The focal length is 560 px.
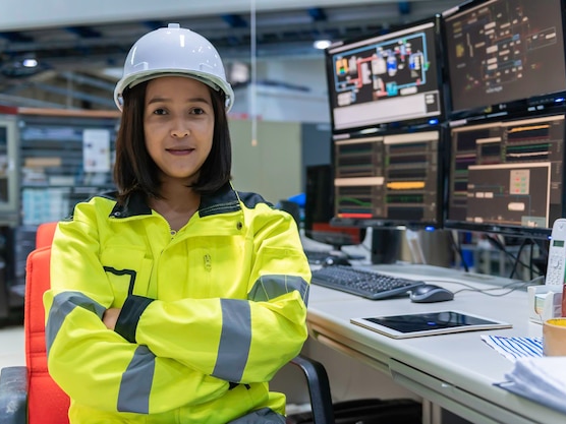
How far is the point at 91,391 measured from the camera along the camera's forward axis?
3.52 feet

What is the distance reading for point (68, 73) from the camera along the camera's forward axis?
8976 millimetres

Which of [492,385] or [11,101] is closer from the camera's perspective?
[492,385]

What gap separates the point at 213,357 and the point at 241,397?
17cm

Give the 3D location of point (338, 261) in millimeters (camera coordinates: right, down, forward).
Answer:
(229, 206, 2316)

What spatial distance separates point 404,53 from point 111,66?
15.5 ft

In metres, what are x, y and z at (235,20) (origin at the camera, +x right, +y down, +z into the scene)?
(-0.42, -1.69, 4.97)

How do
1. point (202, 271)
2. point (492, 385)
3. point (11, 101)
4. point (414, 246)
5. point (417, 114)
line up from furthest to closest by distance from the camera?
point (11, 101), point (414, 246), point (417, 114), point (202, 271), point (492, 385)

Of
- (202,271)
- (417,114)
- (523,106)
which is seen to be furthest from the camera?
(417,114)

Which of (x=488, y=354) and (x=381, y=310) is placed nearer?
(x=488, y=354)

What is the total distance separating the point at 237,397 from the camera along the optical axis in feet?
3.94

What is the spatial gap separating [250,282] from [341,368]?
150 centimetres

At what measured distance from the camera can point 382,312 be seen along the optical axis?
1.42m

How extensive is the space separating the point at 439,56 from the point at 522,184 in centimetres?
61

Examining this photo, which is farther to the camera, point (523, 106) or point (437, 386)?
point (523, 106)

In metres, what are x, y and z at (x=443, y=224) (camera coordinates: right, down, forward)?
(0.60, 0.05, 2.08)

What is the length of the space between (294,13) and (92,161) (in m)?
2.24

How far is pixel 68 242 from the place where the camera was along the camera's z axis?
1.21m

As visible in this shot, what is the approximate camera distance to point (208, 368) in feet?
3.58

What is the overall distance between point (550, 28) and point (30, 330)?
1623mm

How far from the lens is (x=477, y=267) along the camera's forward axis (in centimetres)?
480

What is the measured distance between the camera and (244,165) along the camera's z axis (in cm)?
434

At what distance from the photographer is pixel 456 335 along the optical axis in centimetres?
117
